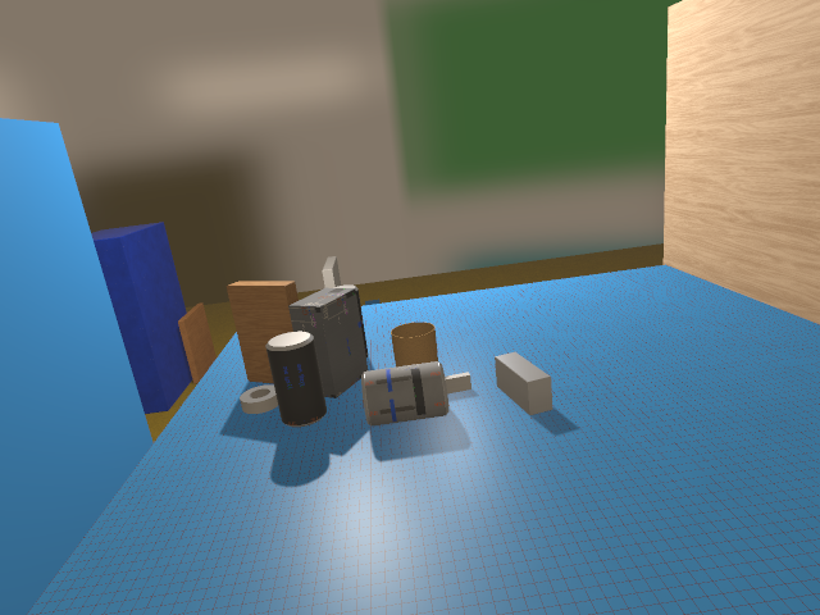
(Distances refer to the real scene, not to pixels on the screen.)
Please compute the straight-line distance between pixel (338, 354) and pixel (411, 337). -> 11.6cm
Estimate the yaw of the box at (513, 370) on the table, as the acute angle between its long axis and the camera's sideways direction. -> 74°
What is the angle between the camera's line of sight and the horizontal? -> 17°
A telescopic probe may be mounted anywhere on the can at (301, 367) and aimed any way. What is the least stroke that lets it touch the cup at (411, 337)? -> 13.0cm
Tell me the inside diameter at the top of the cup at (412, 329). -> 6.9cm
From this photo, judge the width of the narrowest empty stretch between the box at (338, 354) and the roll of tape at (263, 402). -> 3.8cm
